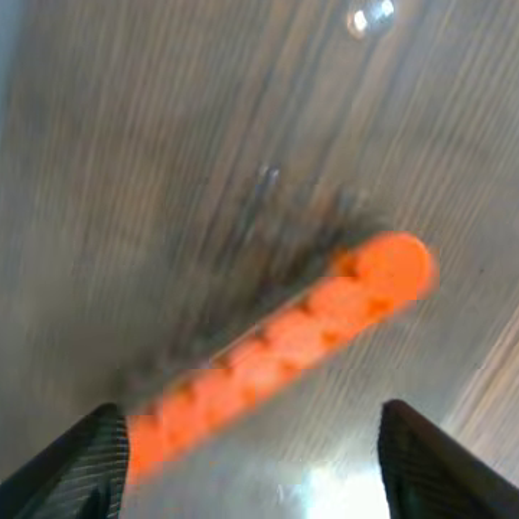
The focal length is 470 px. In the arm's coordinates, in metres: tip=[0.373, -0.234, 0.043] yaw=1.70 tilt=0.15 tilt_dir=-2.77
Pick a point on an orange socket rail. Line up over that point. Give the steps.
Orange socket rail: at (381, 276)
Where the gripper would land: (258, 343)
Error right in the image: about 0.032 m
Error up in the image: about 0.020 m
Image right, in the arm's axes = (cos(yaw), sin(yaw)) = (cos(1.70), sin(1.70)) = (-0.129, 0.992)
Image up, in the arm's axes = (-sin(yaw), cos(yaw)) = (-0.992, -0.129)
Move = error right * image right + error up * image up = 0.032 * (-0.129, 0.992) + 0.020 * (-0.992, -0.129) = (-0.024, 0.029) m
Goal = tip + move = (0.373, -0.234) + (-0.024, 0.029) = (0.349, -0.205) m
Length of the move = sqrt((-0.024)^2 + 0.029^2) = 0.038 m
Lined up before moving (within 0.02 m)? 0.038 >= 0.02, so no
